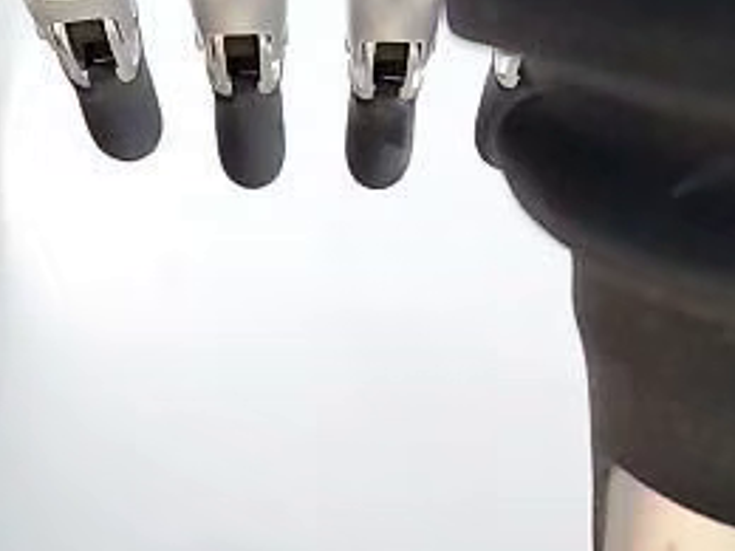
pixel (49, 289) z-depth:
82.7cm
3D dist pixel (580, 165) to pixel (49, 289):
82.9cm
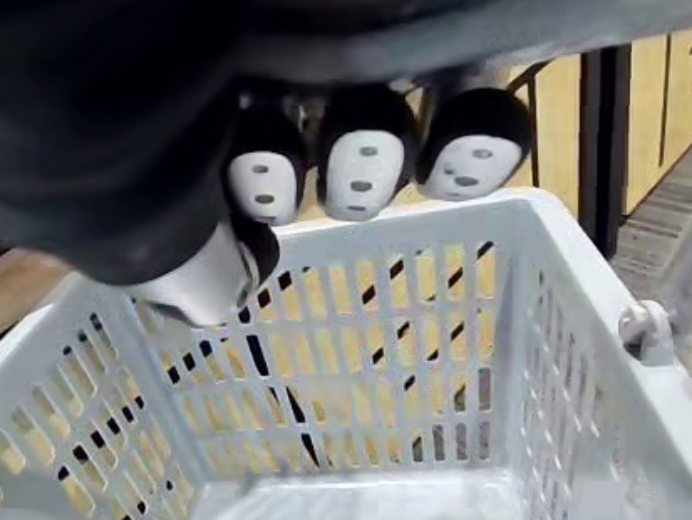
pixel (533, 438) z-depth:
29.7cm
3D dist pixel (14, 443) to pixel (533, 438):
25.8cm
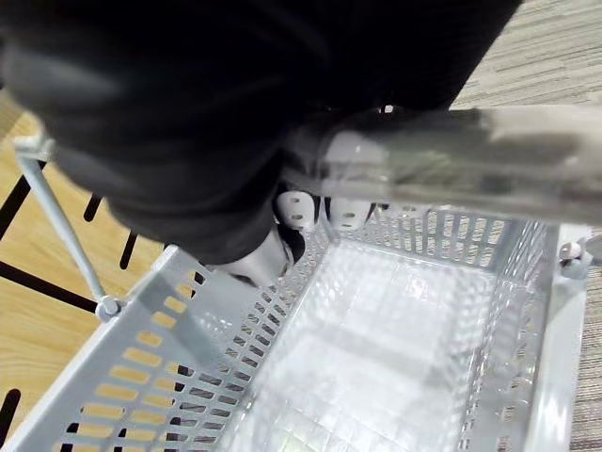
pixel (219, 424) z-depth:
28.5cm
3D dist pixel (250, 266) to pixel (489, 320):
28.7cm
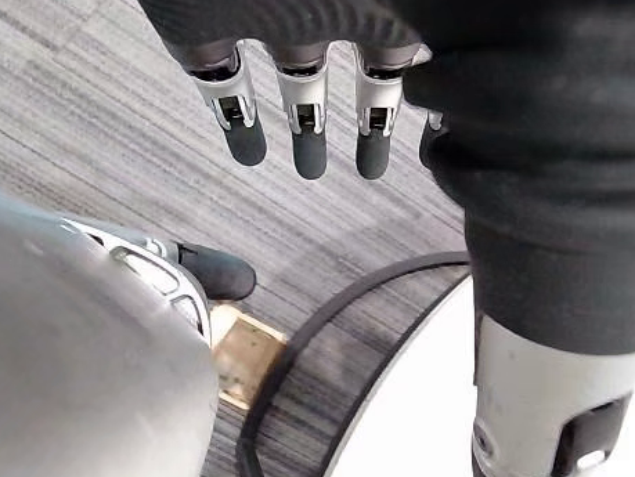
pixel (461, 190) z-depth:
6.5cm
3D dist pixel (461, 190) to pixel (329, 190):
56.2cm
